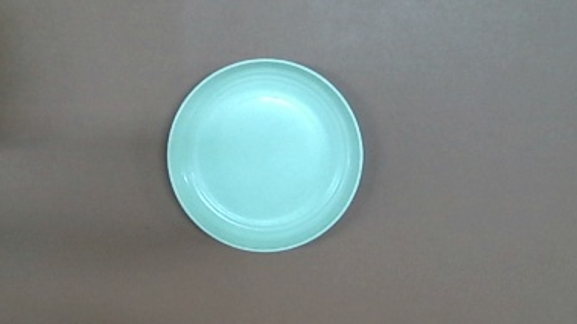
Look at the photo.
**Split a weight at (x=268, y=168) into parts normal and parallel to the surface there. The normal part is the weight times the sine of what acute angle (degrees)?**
About 89°.

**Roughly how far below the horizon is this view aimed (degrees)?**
About 80°.

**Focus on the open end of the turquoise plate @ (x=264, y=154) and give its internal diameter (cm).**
About 18.2 cm.

